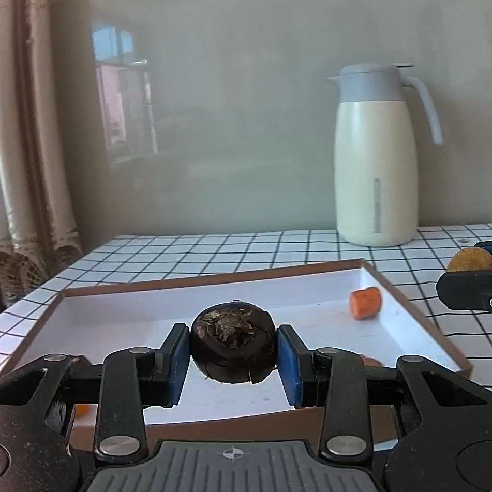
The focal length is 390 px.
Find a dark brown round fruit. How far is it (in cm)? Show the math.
Location: (235, 335)
Endpoints: (233, 301), (233, 383)
Span in the image = 383 - 301 = 82 px
Physical span ≈ 3.3 cm
Distance = focal length × physical span / span in the image = 390 × 3.3 / 82 = 15.7 cm
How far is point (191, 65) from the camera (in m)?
0.664
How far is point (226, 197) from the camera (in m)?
0.721
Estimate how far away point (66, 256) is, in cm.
75.1
